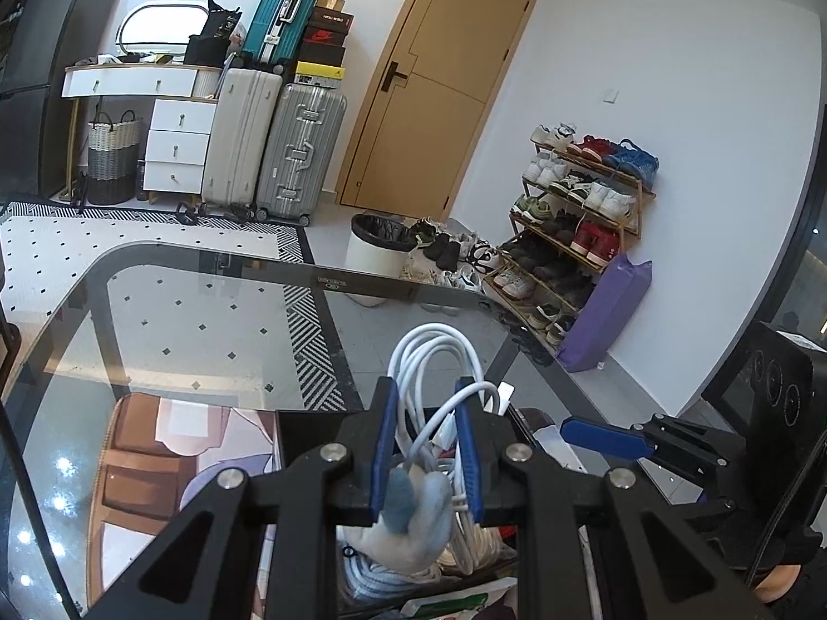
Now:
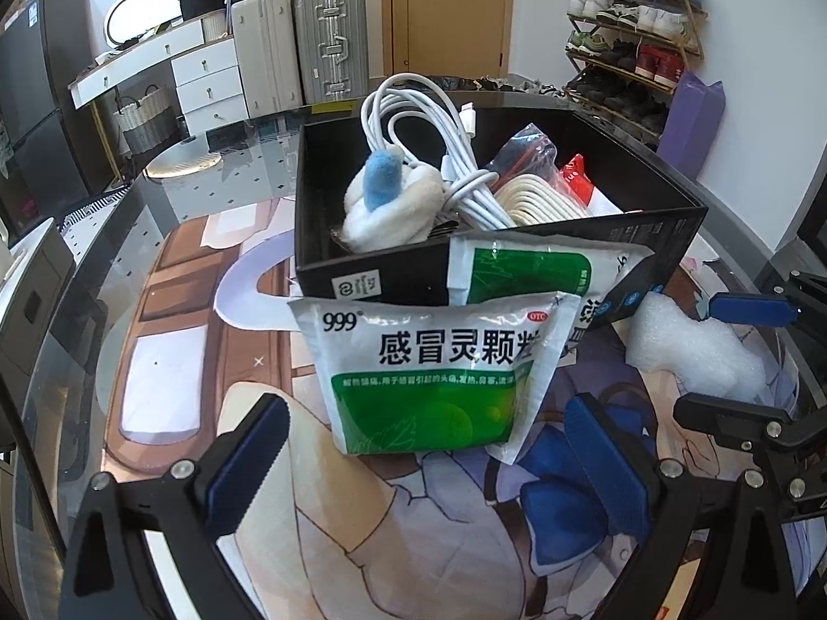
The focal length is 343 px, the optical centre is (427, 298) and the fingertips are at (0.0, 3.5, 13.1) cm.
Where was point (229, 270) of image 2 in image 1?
[188, 486]
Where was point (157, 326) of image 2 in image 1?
[122, 519]
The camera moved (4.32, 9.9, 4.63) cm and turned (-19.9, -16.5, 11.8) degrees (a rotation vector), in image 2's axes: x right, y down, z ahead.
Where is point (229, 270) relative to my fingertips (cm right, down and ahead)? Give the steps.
In image 1: (188, 486)
Lens distortion: too large to triangulate
Depth ≈ 18.7 cm
Right of the camera ≈ -12.4 cm
Down from the camera ≈ -1.7 cm
From the fingertips = (right, down, depth) - fingertips = (-12.4, -1.7, 18.7) - (0.0, 3.5, 13.1) = (-12.4, -5.2, 5.6) cm
Between the fingers? no
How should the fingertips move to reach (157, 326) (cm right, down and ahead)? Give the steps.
In image 1: (122, 519)
Lens distortion: too large to triangulate
Depth ≈ 15.6 cm
Right of the camera ≈ -16.1 cm
Down from the camera ≈ 1.7 cm
From the fingertips = (right, down, depth) - fingertips = (-16.1, 1.7, 15.6) - (0.0, 3.5, 13.1) = (-16.1, -1.8, 2.5) cm
Between the fingers? no
